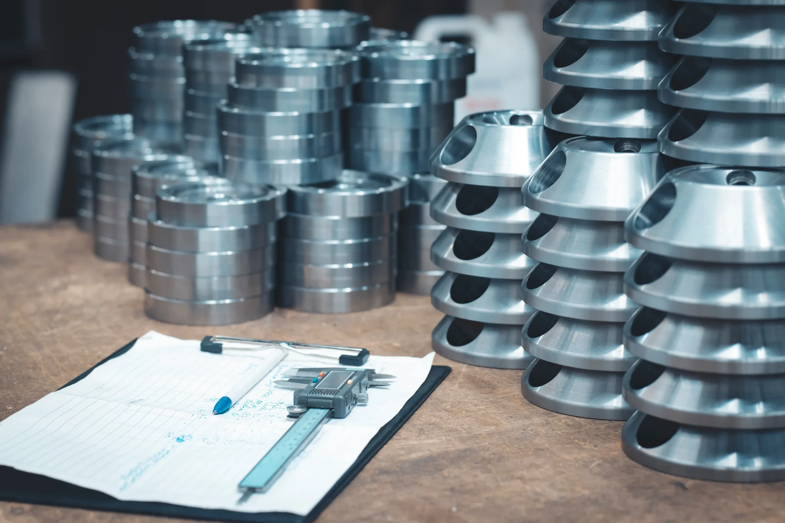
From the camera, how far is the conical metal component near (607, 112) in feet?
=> 3.8
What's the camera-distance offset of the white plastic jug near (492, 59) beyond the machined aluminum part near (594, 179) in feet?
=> 3.5
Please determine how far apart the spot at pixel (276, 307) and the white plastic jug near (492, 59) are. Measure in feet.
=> 2.8
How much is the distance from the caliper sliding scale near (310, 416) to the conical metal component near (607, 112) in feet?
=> 1.0
